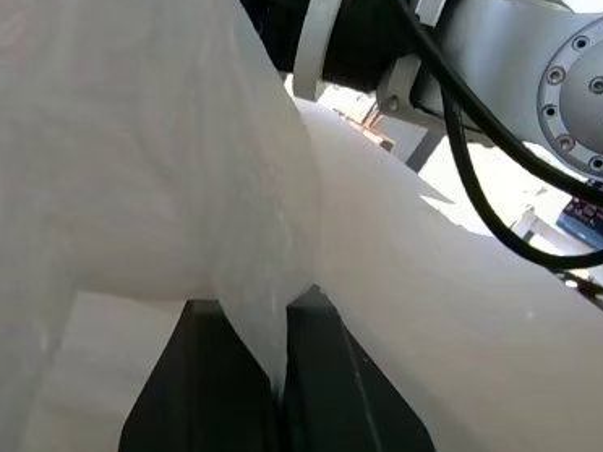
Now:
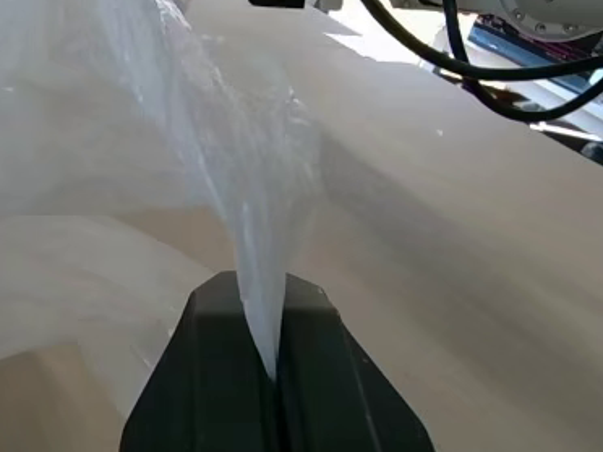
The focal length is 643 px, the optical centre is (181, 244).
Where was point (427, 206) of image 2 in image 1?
[518, 391]
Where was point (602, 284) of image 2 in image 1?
out of view
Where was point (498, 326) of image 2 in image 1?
out of view
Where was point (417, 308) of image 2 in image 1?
out of view
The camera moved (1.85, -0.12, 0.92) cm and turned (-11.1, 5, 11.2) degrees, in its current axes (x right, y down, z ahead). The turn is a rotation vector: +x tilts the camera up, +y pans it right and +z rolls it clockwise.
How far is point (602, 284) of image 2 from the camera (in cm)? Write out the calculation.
Match in image 1: out of view, so can't triangulate
Depth ≈ 31.7 cm
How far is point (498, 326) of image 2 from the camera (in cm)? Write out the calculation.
Match in image 1: out of view, so can't triangulate
Depth ≈ 24.6 cm
